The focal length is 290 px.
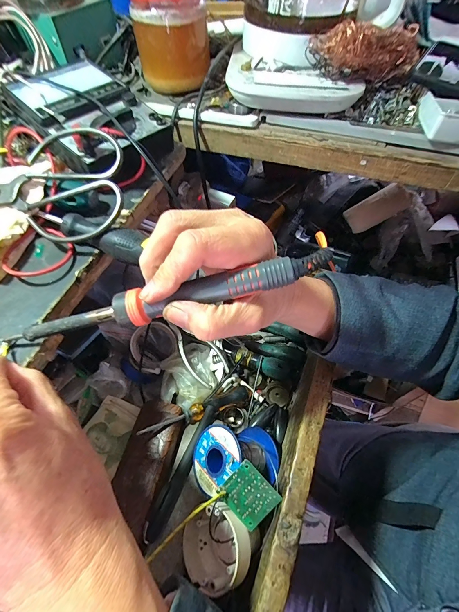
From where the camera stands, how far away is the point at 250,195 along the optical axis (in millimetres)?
748

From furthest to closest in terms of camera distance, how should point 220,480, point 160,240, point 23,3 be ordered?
point 23,3, point 220,480, point 160,240

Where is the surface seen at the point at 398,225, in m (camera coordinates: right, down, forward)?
(0.378, -0.180, 0.655)

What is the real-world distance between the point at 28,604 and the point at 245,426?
246mm

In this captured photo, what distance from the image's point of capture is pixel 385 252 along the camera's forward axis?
0.66 metres

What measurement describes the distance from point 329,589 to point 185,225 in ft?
1.53

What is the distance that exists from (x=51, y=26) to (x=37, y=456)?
1.648ft

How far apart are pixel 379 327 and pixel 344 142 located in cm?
22.8

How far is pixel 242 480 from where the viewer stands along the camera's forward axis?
0.847 ft

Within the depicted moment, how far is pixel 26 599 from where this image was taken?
137 millimetres

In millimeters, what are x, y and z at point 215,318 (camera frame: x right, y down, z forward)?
(-9, 8, 185)

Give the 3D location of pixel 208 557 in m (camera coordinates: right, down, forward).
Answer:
(-0.019, 0.230, 0.268)

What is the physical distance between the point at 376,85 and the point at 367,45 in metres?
0.06

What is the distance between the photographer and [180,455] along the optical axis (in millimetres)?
329

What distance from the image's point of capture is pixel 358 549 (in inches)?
14.95

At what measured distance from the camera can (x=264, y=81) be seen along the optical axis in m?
0.34

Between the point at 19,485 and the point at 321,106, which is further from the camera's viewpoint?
the point at 321,106

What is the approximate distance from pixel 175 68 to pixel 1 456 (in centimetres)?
46.0

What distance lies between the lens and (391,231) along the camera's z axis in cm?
65.7

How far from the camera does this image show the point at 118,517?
16.7 centimetres

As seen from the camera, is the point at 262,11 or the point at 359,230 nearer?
the point at 262,11

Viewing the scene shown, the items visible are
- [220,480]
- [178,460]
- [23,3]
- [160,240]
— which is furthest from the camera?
[23,3]

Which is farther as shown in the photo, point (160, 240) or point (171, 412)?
point (171, 412)
